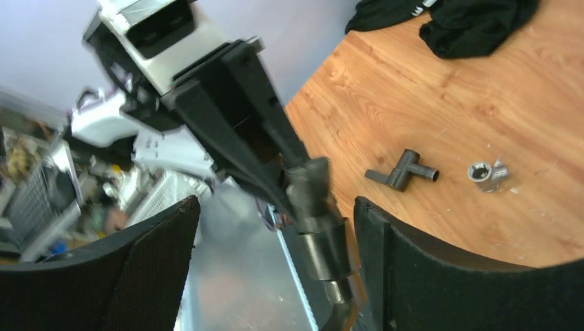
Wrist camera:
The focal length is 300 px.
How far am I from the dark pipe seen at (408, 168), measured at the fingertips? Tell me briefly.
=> From the fingertips, the distance to the dark pipe seen at (408, 168) comes to 354 mm.
